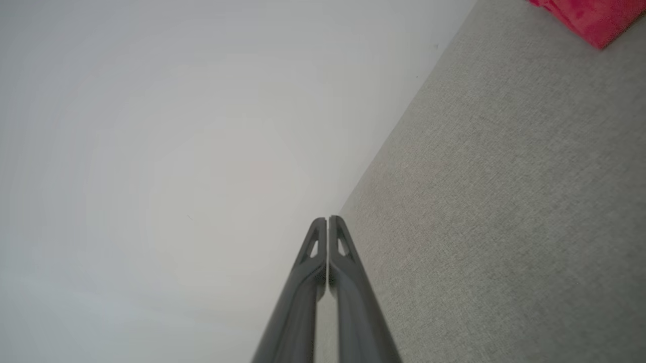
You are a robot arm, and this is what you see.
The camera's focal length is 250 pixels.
How far off is the spot at pixel <438, 132> from whoever took this picture?
A) 22.9 in B) 10.8 in
Answer: B
Depth comparison between the spot at pixel <472, 21> and the spot at pixel <530, 278>: which is farther?
A) the spot at pixel <472, 21> B) the spot at pixel <530, 278>
Answer: A
how far apart the spot at pixel <472, 21> and the spot at pixel <438, 132>
A) 6.5 in B) 3.1 in C) 1.4 in
Answer: A
So how far is the spot at pixel <573, 309> from the spot at pixel <530, 278>?
A) 1.4 in B) 2.2 in C) 1.0 in
Answer: C
